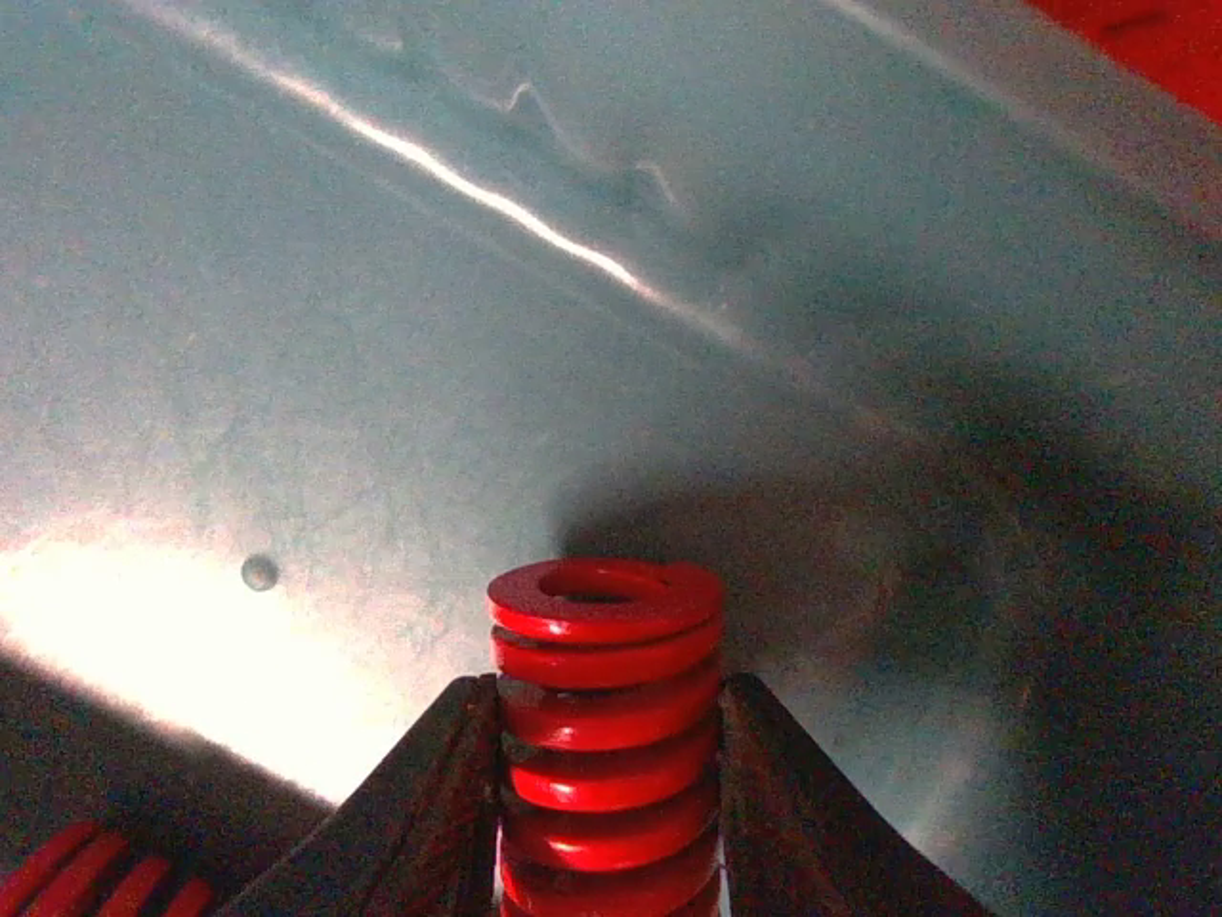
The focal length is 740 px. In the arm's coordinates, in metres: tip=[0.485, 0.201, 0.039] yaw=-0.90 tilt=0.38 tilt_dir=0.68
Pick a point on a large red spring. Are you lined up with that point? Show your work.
Large red spring: at (604, 644)
Where the gripper would land: (611, 710)
Offset right in the image ≈ -0.001 m
Offset up in the image ≈ 0.012 m
Image right, in the arm's axes = (cos(yaw), sin(yaw)) = (cos(-0.90), sin(-0.90)) = (0.622, -0.783)
Image up, in the arm's axes = (-sin(yaw), cos(yaw)) = (0.783, 0.622)
Move = offset right * image right + offset up * image up = -0.001 * (0.622, -0.783) + 0.012 * (0.783, 0.622) = (0.009, 0.008) m
Target = tip + move = (0.485, 0.201) + (0.009, 0.008) = (0.494, 0.209) m
Length of the move = sqrt(0.009^2 + 0.008^2) = 0.012 m
Lined up (within 0.02 m)? 0.012 < 0.02, so yes
